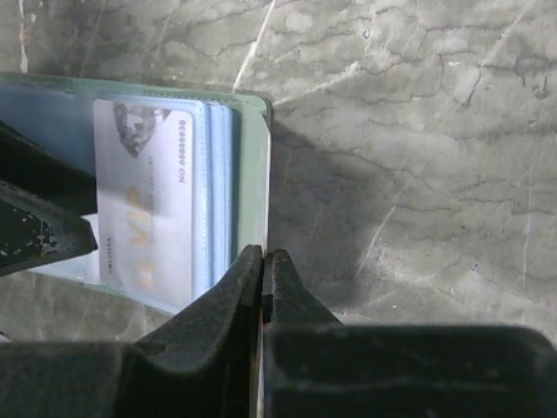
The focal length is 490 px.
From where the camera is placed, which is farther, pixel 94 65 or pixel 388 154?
pixel 94 65

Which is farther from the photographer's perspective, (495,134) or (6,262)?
(6,262)

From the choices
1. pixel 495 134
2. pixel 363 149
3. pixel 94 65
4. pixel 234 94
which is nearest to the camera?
pixel 495 134

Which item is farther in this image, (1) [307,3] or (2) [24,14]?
(2) [24,14]

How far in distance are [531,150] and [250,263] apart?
0.292ft

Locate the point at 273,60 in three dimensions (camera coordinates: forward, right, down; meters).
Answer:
(0.178, -0.002, -0.054)

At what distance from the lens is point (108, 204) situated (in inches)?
8.71

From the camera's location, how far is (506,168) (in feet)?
0.487

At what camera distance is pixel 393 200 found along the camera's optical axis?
168mm

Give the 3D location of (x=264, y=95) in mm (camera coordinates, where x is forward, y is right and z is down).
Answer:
(183, -5, -42)

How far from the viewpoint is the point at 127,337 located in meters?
0.256

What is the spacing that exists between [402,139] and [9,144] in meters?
0.159

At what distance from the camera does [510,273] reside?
0.508 feet

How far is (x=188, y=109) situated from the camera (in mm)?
185

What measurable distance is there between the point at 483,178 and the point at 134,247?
14.7 centimetres

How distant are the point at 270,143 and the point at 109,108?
74 mm

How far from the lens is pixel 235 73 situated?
18.7cm

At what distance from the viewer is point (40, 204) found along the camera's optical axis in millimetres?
180

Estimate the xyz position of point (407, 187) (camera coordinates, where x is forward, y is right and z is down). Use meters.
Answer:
(0.165, 0.043, -0.007)

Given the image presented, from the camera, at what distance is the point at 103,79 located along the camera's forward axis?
22.2 centimetres

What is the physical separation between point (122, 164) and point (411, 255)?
0.409 feet

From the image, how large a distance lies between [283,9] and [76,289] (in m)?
0.186

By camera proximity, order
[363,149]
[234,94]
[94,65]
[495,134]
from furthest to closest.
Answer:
[94,65], [234,94], [363,149], [495,134]
